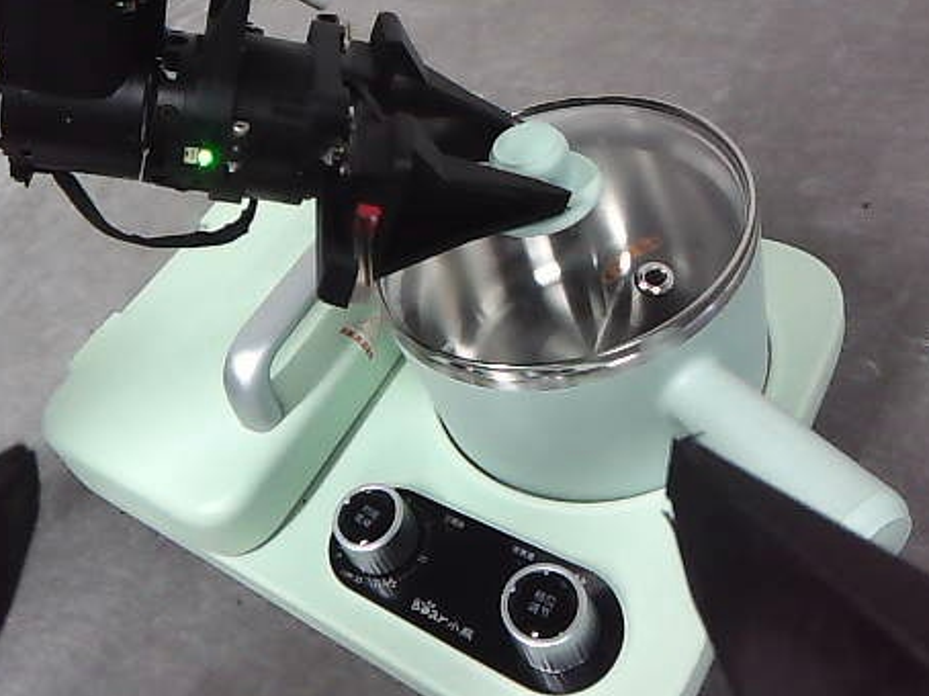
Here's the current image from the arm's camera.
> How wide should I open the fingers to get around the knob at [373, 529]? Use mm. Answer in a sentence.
I'd say 34mm.
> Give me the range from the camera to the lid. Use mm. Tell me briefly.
Depth: 358mm.
